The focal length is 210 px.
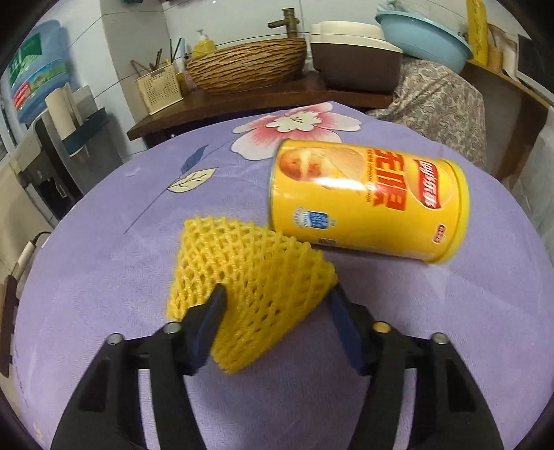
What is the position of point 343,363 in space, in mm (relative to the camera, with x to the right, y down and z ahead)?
(35, 71, 96)

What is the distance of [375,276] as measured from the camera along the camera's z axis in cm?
12.4

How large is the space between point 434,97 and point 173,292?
64.1 cm

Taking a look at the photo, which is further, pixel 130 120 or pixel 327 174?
pixel 130 120

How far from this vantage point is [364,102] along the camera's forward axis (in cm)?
41.0

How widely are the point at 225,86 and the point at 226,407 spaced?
624 mm

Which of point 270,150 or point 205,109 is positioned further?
point 205,109

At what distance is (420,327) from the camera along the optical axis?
0.10 meters

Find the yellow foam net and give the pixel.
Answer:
[249, 277]

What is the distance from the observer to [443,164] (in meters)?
0.09

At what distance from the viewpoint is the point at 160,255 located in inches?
5.66

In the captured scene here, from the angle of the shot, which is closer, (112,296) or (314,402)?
(314,402)

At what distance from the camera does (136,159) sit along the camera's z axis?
25.9cm

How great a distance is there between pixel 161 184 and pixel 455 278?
0.28 m

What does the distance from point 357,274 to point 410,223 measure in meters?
0.05

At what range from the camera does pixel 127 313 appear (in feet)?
0.38

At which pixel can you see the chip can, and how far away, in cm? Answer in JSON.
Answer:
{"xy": [367, 204], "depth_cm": 9.5}

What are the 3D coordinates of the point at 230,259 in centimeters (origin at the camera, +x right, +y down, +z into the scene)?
(-2.5, 1.5, 11.2)

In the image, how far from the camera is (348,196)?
0.10m
